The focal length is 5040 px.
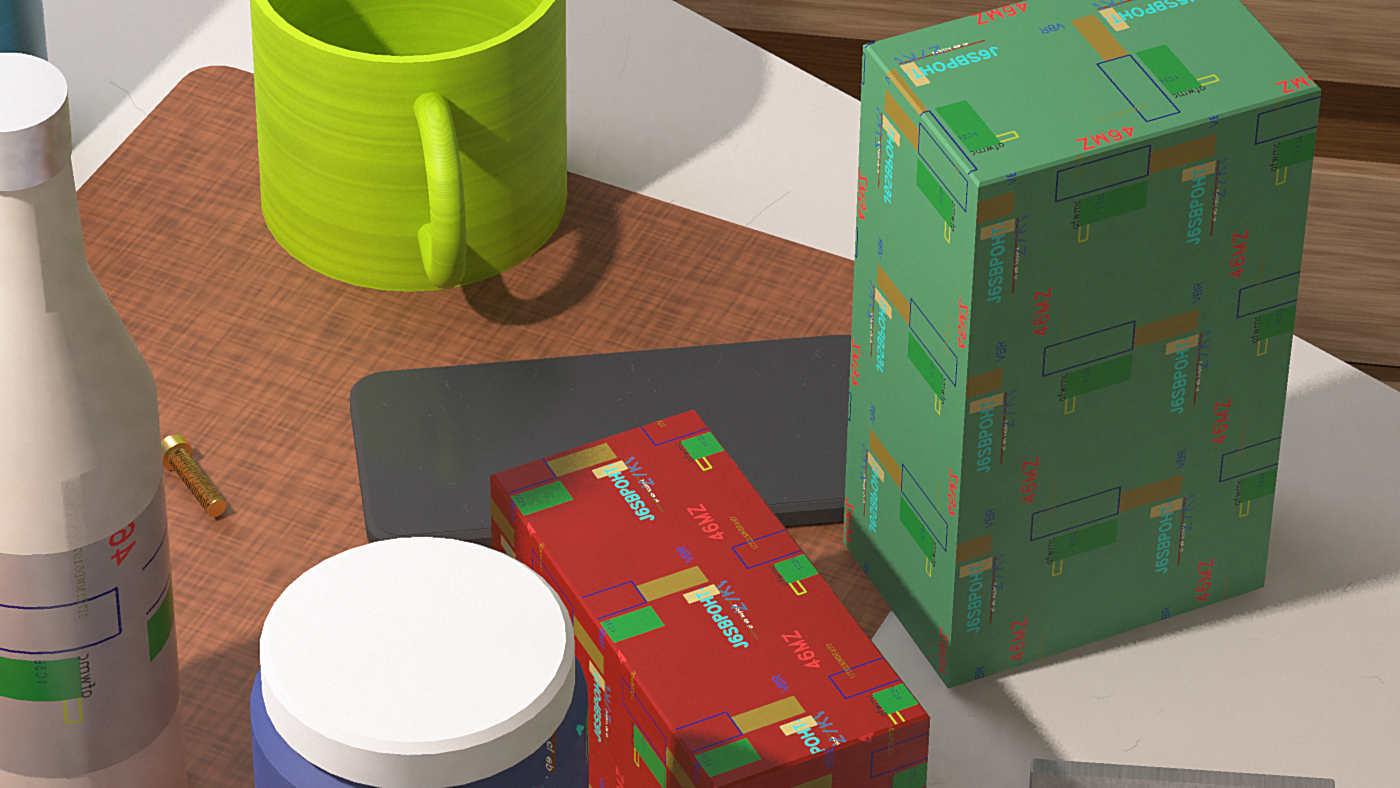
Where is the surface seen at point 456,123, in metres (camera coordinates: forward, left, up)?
(1.424, 0.069, 0.076)

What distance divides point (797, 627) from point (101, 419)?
185mm

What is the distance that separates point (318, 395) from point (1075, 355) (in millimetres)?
251

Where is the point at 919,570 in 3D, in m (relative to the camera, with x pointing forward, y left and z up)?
(1.333, -0.058, -0.047)

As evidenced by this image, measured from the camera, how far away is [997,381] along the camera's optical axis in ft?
4.17

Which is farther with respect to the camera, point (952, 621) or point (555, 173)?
point (555, 173)

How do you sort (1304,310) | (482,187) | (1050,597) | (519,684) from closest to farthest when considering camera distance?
(519,684)
(1050,597)
(482,187)
(1304,310)

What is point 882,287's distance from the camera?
1.30m

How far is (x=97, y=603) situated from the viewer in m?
1.22

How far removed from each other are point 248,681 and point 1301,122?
12.43 inches

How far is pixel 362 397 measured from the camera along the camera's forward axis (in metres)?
1.41

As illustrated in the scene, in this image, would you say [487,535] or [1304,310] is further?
[1304,310]

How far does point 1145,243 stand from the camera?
1264 millimetres

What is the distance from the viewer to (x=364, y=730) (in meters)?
1.12

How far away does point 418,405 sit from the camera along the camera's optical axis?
4.627 feet

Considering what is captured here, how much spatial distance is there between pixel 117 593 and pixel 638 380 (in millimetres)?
239

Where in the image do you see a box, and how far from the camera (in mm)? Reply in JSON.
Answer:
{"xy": [1071, 319], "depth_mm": 1270}

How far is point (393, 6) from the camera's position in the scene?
59.14 inches
